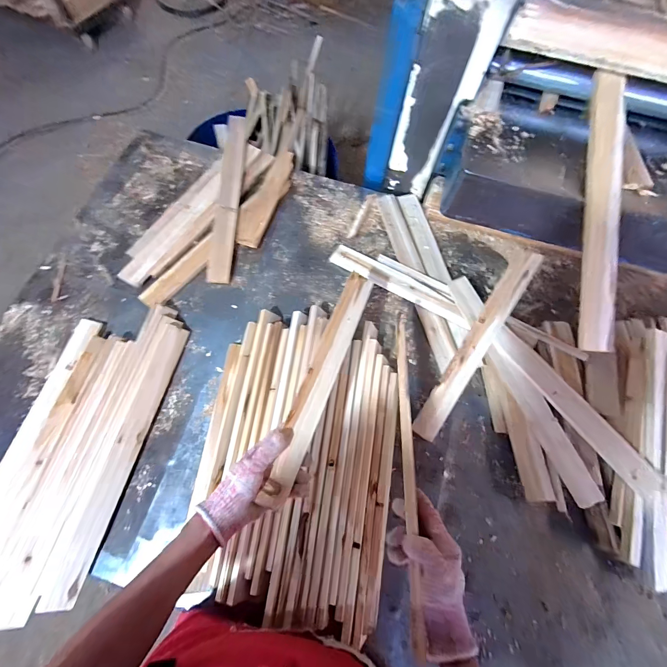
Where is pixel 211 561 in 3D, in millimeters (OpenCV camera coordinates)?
(-207, 387, 553)

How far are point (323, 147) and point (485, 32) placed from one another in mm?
776

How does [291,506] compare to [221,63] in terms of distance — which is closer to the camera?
[291,506]

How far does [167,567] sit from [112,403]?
15.28 inches

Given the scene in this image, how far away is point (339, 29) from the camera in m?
1.55

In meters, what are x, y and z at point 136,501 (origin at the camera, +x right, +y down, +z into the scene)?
(-0.370, 0.316, 0.612)

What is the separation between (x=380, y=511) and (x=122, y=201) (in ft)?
3.09

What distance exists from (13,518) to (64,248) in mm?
579

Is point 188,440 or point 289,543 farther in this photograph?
point 188,440

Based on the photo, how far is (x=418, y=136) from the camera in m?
0.73

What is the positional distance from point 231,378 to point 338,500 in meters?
0.32

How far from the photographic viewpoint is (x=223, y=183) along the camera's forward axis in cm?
82.2

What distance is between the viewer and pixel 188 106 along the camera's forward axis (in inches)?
66.41

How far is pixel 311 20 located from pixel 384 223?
1995 millimetres

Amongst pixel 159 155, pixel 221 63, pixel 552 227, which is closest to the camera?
pixel 552 227

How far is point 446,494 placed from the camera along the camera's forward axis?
63.7 cm

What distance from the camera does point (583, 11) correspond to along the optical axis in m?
0.51

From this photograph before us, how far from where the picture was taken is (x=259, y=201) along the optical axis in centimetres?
83.8

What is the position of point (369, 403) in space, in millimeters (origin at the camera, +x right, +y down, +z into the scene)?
(71, 140, 650)

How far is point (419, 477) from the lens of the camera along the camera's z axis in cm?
65.1

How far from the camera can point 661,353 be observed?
616 millimetres

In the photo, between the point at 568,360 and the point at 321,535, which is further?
the point at 568,360

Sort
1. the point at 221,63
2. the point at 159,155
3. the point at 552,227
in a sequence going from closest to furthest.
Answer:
the point at 552,227 → the point at 159,155 → the point at 221,63
